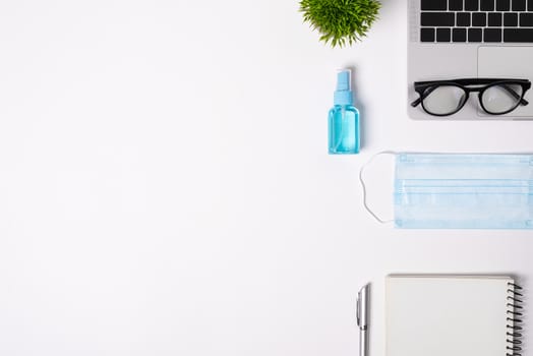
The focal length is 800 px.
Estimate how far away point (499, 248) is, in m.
1.006
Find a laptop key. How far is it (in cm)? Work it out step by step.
Position in the image: (437, 19)
Endpoints: (420, 18), (455, 19)
Span in pixels = sqrt((455 - 420)^2 + (19 - 18)^2) = 35 px
Physical span ≈ 4.2 cm
Distance = focal length * physical span / span in pixels = 800 * 4.2 / 35 = 96.0 cm
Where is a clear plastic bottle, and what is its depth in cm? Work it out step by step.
Position in the image: (344, 118)
Endpoints: (343, 154), (344, 69)
Span in pixels = sqrt((344 - 343)^2 + (154 - 69)^2) = 85 px
Physical span ≈ 10.5 cm
Distance = focal length * physical span / span in pixels = 800 * 10.5 / 85 = 98.8 cm
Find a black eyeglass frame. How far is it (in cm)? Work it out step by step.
Position in the image: (480, 90)
Endpoints: (416, 92), (530, 86)
Span in pixels = sqrt((530 - 416)^2 + (92 - 86)^2) = 114 px
Physical span ≈ 13.8 cm
Distance = focal length * physical span / span in pixels = 800 * 13.8 / 114 = 96.8 cm
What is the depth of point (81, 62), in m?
1.010
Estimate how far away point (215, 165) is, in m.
1.012
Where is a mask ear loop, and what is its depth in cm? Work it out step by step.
Position in the image: (364, 186)
Endpoints: (373, 217), (375, 154)
Span in pixels = sqrt((375 - 373)^2 + (217 - 154)^2) = 63 px
Physical span ≈ 7.9 cm
Distance = focal length * physical span / span in pixels = 800 * 7.9 / 63 = 100.3 cm
